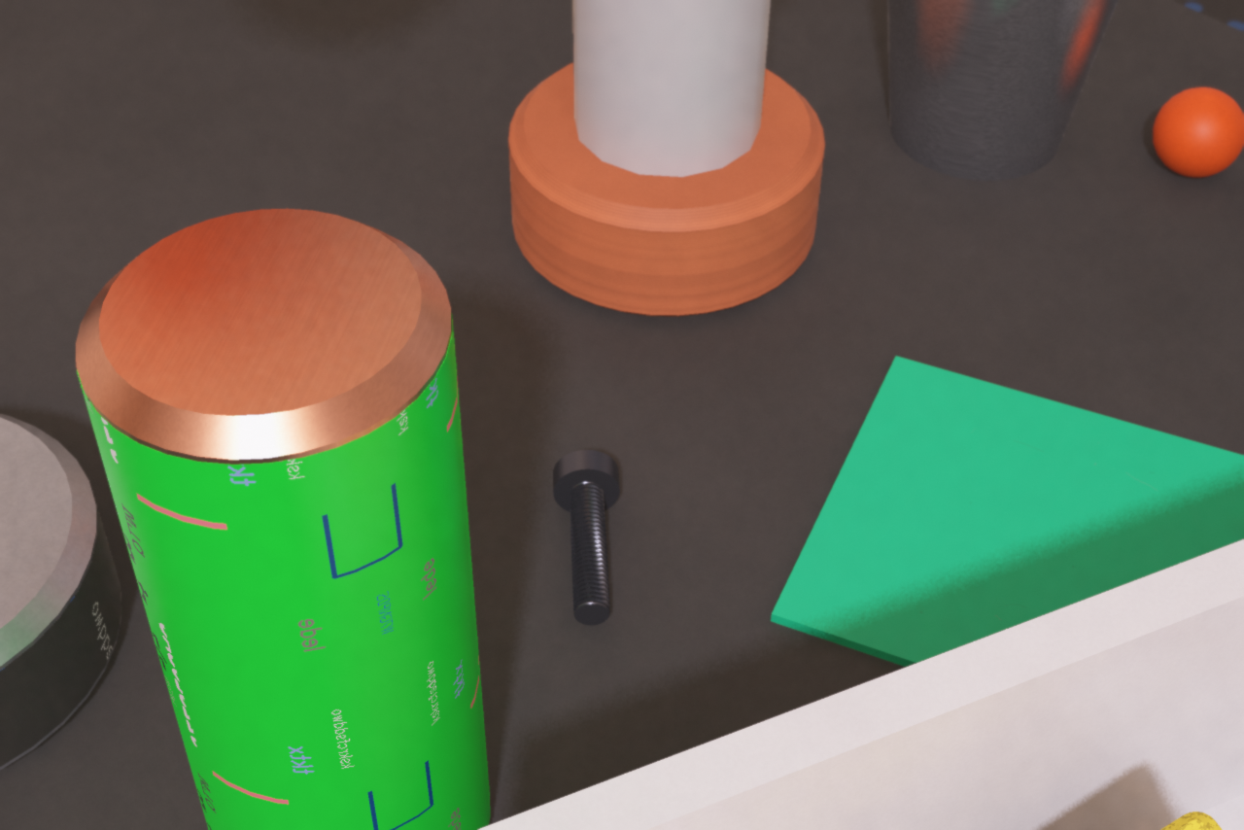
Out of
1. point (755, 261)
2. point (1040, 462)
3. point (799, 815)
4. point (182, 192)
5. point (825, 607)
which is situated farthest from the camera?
point (182, 192)

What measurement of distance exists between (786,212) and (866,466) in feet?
0.236

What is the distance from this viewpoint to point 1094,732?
0.956 feet

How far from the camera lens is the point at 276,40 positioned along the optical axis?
1.772ft

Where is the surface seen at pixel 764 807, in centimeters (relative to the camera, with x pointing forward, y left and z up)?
(25.9, -2.2, -5.9)

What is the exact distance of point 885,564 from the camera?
1.255 ft

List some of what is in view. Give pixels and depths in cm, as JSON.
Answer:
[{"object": "bolt", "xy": [587, 504], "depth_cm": 38.2}, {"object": "ball", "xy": [1198, 132], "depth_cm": 47.5}]

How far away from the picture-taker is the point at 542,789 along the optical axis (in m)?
0.342

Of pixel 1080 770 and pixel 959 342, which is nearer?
pixel 1080 770

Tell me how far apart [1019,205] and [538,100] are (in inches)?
5.47

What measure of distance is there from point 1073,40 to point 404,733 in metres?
0.280

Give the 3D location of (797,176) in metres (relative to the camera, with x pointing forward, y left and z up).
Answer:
(0.435, -0.044, 0.061)

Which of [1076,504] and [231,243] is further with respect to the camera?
[1076,504]

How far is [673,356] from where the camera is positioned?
0.435 meters

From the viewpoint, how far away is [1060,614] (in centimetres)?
27.8

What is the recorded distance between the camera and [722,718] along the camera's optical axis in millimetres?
355

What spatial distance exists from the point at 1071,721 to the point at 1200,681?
28mm

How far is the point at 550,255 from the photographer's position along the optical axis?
443mm
